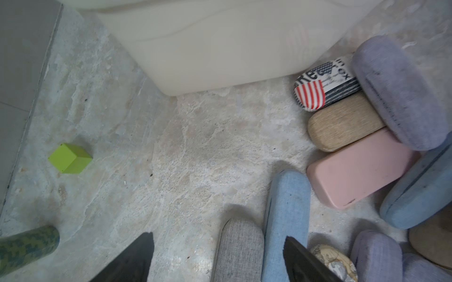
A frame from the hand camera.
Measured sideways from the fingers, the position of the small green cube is 0.210 meters to the left.
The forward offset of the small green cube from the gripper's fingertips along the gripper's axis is 0.129 meters.
